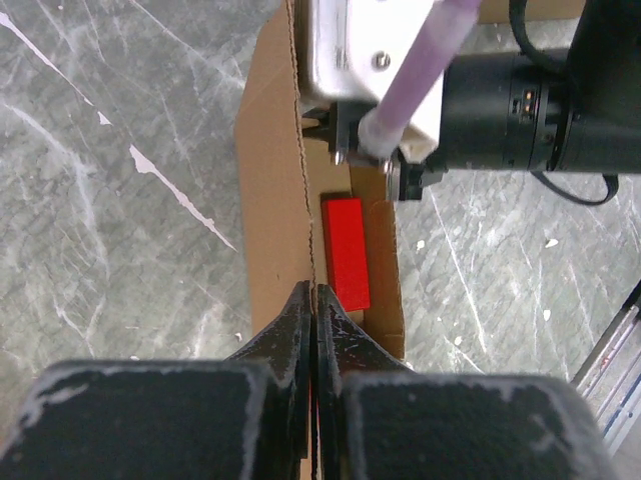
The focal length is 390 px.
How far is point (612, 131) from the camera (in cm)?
15.9
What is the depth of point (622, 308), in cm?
41.9
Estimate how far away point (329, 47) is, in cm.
11.5
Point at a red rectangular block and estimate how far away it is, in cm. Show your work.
Location: (344, 232)
Edge pixels: (340, 199), (351, 310)
Span in the image = sqrt((351 - 340)^2 + (310 - 199)^2) = 112 px
Real span ≈ 8.7 cm
Depth = focal length * real span / span in the image = 390 * 8.7 / 112 = 30.3 cm
